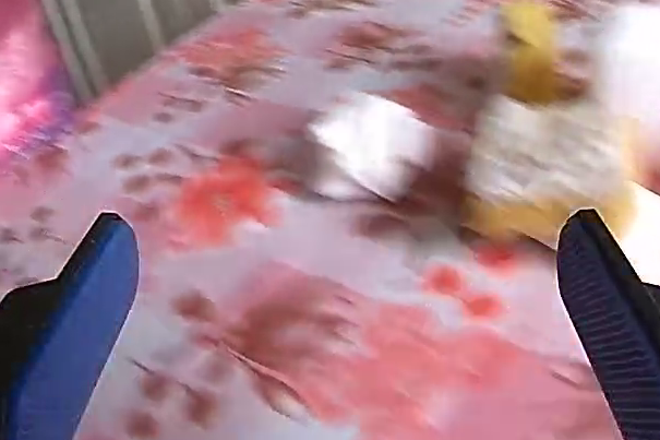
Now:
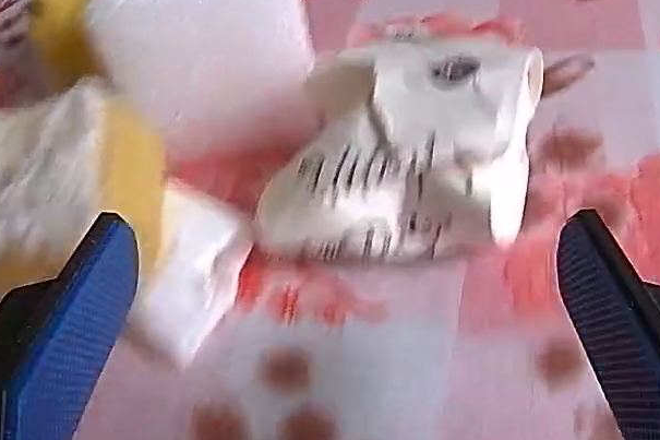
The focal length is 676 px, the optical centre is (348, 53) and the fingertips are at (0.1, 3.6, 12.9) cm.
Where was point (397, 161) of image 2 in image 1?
out of view
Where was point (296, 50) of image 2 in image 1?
out of view
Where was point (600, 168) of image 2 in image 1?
out of view
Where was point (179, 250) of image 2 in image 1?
[646, 226]
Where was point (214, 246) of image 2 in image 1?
out of view
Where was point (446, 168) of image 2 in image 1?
out of view
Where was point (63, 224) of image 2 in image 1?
[609, 189]
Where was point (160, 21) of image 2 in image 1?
[644, 70]
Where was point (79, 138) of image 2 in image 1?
[611, 135]
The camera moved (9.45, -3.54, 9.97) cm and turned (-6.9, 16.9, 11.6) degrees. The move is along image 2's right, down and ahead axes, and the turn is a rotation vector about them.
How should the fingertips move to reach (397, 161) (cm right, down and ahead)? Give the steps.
In image 1: out of view, so can't triangulate
Depth by eye ≈ 16.1 cm
Right of the camera = (x - centre x) · depth / focal length = (397 - 348) · 16.1 / 676 = 1.2 cm
Down from the camera = (y - centre y) · depth / focal length = (161 - 53) · 16.1 / 676 = 2.6 cm
Offset = (right, down, depth) - fingertips = (1.2, 2.6, 16.1) - (0.1, 3.6, 12.9) = (1.1, -1.0, 3.2) cm
Between the fingers? no
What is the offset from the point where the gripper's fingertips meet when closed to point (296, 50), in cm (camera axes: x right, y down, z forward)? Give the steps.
In image 1: out of view, so can't triangulate
Depth by eye ≈ 20.7 cm
Right of the camera = (x - centre x) · depth / focal length = (296 - 348) · 20.7 / 676 = -1.6 cm
Down from the camera = (y - centre y) · depth / focal length = (50 - 53) · 20.7 / 676 = -0.1 cm
Offset = (right, down, depth) - fingertips = (-1.6, -0.1, 20.7) - (0.1, 3.6, 12.9) = (-1.7, -3.7, 7.8) cm
Between the fingers? no
